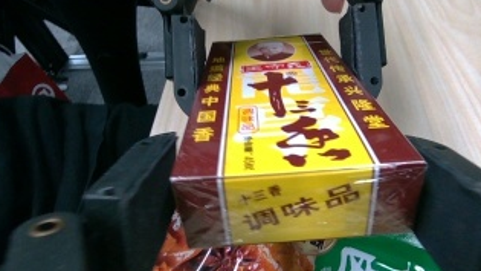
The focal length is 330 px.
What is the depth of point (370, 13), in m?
0.121
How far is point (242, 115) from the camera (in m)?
0.090
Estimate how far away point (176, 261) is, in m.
0.164
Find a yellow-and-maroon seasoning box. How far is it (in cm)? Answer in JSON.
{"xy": [301, 167], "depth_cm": 7.2}
